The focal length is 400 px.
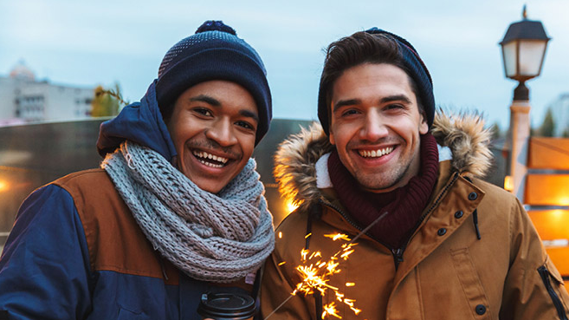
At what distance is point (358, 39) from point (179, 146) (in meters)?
1.27

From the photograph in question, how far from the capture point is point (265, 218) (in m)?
2.33

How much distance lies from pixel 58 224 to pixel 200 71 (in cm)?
97

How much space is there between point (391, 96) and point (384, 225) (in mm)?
748

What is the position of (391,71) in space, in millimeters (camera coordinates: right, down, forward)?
(650, -535, 2393)

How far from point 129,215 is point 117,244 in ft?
0.52

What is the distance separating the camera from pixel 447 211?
2.22 metres

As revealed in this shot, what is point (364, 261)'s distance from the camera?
2.24 metres

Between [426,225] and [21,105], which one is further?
[21,105]

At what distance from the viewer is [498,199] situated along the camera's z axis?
2335mm

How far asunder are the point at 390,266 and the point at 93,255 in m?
1.50

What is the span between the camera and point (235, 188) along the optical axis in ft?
7.30

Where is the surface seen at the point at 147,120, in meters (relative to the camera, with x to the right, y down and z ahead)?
(-0.68, -0.20, 1.96)

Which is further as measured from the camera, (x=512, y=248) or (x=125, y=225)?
(x=512, y=248)

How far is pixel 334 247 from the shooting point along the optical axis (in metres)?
2.37

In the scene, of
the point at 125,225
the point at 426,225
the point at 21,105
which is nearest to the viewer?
the point at 125,225

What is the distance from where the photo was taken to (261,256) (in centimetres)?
215

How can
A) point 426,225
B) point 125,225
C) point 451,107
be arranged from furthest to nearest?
point 451,107, point 426,225, point 125,225

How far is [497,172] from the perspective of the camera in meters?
5.90

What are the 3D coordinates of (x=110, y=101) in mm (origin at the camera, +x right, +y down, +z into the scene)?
(-2299, -767, 5216)

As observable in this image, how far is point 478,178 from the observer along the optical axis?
2.60m

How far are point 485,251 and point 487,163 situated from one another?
0.56 m

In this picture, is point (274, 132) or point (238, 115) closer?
point (238, 115)
